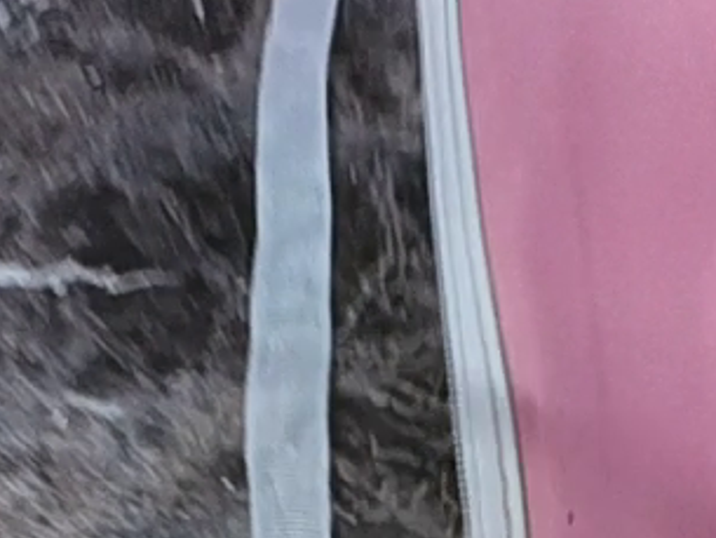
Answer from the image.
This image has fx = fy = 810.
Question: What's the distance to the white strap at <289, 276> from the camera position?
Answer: ~0.186 meters

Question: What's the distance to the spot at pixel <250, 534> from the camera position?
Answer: ~0.174 meters

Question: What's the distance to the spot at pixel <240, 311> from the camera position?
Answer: ~0.189 meters

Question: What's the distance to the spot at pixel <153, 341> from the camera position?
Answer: ~0.193 meters

